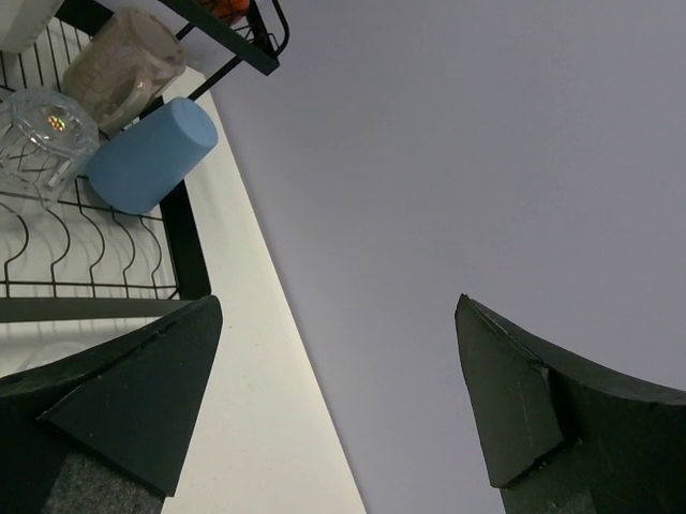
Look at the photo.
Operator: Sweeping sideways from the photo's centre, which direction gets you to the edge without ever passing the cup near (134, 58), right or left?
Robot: Right
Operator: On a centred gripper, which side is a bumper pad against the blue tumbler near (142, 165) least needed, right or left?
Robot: Right
